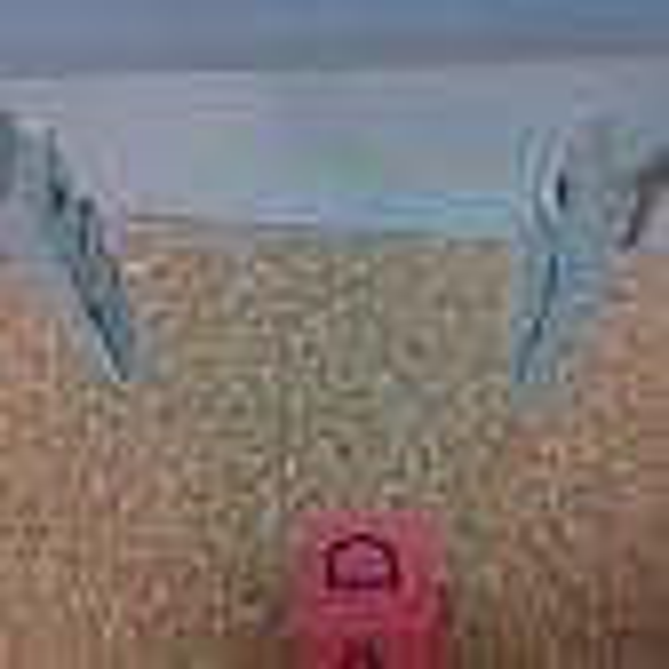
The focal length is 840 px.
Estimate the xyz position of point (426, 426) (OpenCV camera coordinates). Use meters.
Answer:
(0.030, 0.032, 0.299)

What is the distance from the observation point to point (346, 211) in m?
0.37

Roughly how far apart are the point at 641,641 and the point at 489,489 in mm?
63

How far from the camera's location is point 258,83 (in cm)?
36.0

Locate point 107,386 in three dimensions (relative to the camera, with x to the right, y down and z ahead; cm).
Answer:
(-8.8, 1.9, 31.3)

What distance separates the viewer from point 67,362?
32.2 centimetres

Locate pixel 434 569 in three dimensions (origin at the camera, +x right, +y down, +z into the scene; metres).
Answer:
(0.028, 0.072, 0.259)

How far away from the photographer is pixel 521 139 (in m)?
0.36

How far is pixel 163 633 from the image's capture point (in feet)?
0.81

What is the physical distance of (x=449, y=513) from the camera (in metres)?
0.27

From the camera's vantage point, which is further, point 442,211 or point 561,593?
point 442,211

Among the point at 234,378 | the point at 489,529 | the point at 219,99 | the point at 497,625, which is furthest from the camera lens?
the point at 219,99

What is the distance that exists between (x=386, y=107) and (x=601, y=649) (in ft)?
0.75

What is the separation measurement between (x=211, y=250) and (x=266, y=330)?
55 millimetres

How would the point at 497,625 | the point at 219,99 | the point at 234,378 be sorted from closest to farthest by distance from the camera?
the point at 497,625, the point at 234,378, the point at 219,99

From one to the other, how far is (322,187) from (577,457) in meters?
0.16

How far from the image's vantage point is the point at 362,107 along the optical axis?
359 millimetres

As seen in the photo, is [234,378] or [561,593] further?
[234,378]

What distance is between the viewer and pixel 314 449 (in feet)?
0.96

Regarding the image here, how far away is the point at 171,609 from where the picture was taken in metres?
0.25

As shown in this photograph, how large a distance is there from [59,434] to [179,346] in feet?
0.18

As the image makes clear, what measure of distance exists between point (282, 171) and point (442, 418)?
0.457 feet

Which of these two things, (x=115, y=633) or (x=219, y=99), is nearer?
(x=115, y=633)
